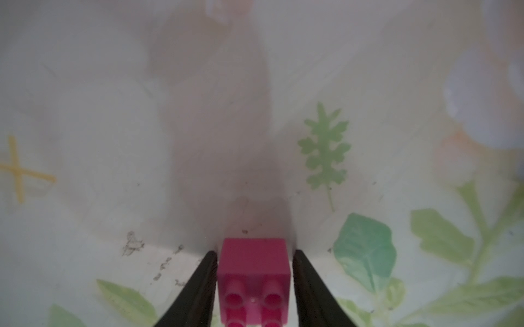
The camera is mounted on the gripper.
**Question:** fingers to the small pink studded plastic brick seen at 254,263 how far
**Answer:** It's 1.3 cm.

